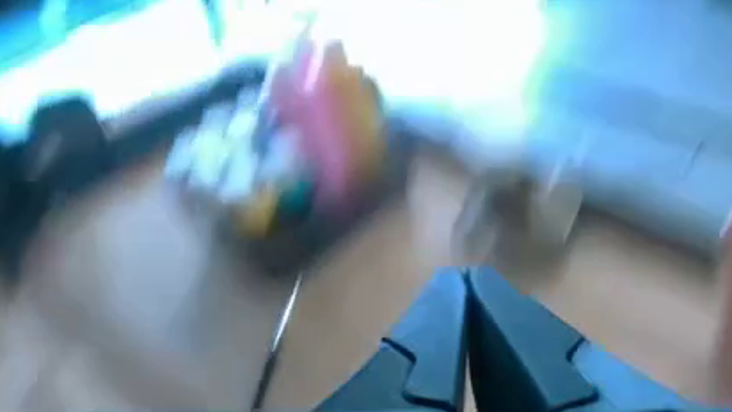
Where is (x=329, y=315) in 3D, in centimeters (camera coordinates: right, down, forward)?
(-2.7, 8.5, 45.6)

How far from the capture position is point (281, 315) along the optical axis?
467 mm

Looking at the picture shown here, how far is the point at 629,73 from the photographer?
2059 mm

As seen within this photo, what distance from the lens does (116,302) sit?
52.0cm

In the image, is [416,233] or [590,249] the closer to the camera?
[590,249]

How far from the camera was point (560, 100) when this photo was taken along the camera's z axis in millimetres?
2030

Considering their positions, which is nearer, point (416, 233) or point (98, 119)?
point (98, 119)

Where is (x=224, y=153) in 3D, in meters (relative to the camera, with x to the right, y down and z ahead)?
(-0.111, -0.042, 0.468)

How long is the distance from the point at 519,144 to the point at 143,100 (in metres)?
0.56

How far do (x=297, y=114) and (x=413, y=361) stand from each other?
0.41 meters

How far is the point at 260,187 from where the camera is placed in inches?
17.65

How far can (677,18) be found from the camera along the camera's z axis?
89.93 inches

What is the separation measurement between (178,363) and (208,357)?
0.02 meters

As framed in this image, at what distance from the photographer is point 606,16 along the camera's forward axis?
2416 mm

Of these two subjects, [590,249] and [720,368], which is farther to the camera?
[590,249]

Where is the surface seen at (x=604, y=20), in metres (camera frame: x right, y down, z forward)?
(1.039, -0.806, 2.390)

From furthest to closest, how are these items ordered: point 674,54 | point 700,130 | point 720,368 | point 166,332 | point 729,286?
point 674,54 → point 700,130 → point 166,332 → point 720,368 → point 729,286

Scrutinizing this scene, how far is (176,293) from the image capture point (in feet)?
1.68

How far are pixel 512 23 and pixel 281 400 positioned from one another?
2.44m

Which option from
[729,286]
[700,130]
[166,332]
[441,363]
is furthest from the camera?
[700,130]

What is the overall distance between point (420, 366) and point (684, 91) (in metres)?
2.20

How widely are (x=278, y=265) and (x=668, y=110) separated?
1.80m

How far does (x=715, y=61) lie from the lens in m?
2.01
